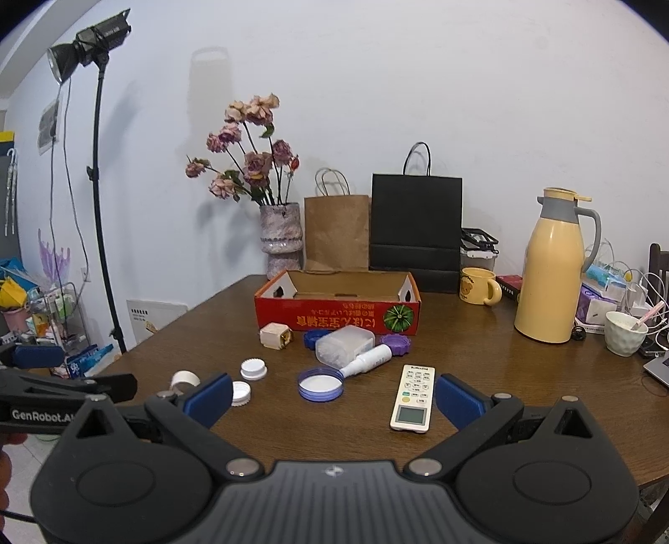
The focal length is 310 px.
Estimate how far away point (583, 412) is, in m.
0.07
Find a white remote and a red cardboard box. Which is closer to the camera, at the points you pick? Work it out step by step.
White remote: at (413, 398), depth ≈ 39.0 cm
Red cardboard box: at (337, 312), depth ≈ 60.5 cm
Compare the depths: 39.0 < 60.5
Closer to the camera: white remote
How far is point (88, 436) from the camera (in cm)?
5.9
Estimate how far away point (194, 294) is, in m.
1.21
